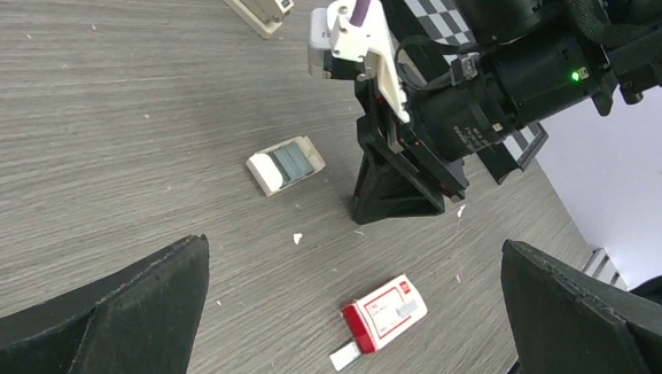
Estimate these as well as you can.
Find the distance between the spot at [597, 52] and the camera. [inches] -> 10.7 inches
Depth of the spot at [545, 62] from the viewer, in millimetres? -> 283 millimetres
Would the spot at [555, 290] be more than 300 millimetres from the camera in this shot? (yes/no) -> no
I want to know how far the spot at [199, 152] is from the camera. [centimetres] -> 34.4 centimetres
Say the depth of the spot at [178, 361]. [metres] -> 0.126 metres
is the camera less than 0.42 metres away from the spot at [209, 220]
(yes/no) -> yes
